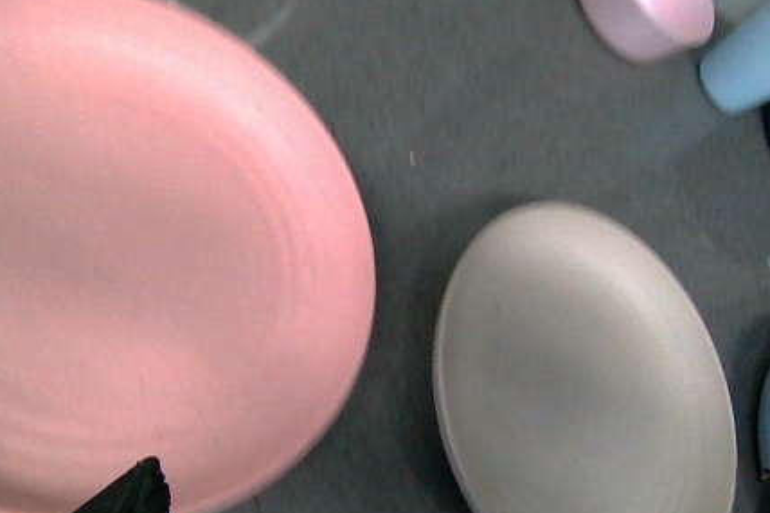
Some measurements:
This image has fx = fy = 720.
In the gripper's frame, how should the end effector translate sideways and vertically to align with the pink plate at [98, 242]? Left by 13.0 cm; down by 4.4 cm
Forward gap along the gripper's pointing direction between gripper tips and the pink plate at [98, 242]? 19.4 cm
